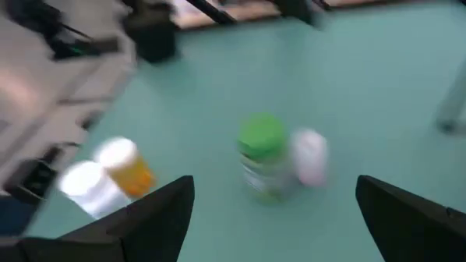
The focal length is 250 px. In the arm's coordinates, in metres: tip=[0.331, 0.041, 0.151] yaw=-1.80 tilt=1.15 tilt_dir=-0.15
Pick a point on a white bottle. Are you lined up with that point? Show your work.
White bottle: at (87, 185)
Going straight down, the gripper lands: below the image
Error right in the image ~ -0.186 m
Error up in the image ~ 0.077 m
Image right, in the arm's axes = (cos(yaw), sin(yaw)) = (cos(-1.80), sin(-1.80)) = (-0.227, -0.974)
Image up, in the arm's axes = (-sin(yaw), cos(yaw)) = (0.974, -0.227)
Move = error right * image right + error up * image up = -0.186 * (-0.227, -0.974) + 0.077 * (0.974, -0.227) = (0.117, 0.164) m
Target = tip + move = (0.331, 0.041) + (0.117, 0.164) = (0.448, 0.205) m
Distance to move = sqrt(0.117**2 + 0.164**2) = 0.201 m
Lined up (within 0.02 m)? 0.201 >= 0.02, so no
